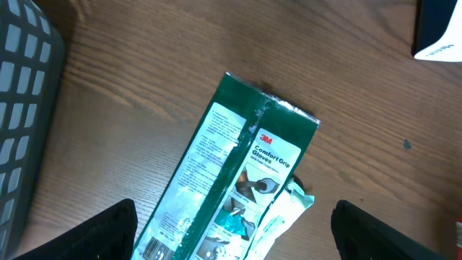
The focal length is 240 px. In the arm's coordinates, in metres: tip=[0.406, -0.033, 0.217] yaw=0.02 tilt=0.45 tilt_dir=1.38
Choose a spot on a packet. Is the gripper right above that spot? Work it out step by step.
Packet: pixel (254, 133)
Spot straight below the gripper: (215, 153)
Offset right in the image ≈ 0.049 m
Offset up in the image ≈ 0.026 m
Image right, in the arm's axes = (cos(yaw), sin(yaw)) = (cos(0.02), sin(0.02)) = (1.000, 0.020)
Image up, in the arm's axes = (-sin(yaw), cos(yaw)) = (-0.020, 1.000)
Move = offset right × image right + offset up × image up = 0.049 × (1.000, 0.020) + 0.026 × (-0.020, 1.000) = (0.048, 0.027) m
Target = tip + move = (0.406, -0.033) + (0.048, 0.027) = (0.454, -0.006) m
Length of the move = √(0.048² + 0.027²) = 0.055 m
Lined up (within 0.02 m)? 0.055 ≥ 0.02, so no
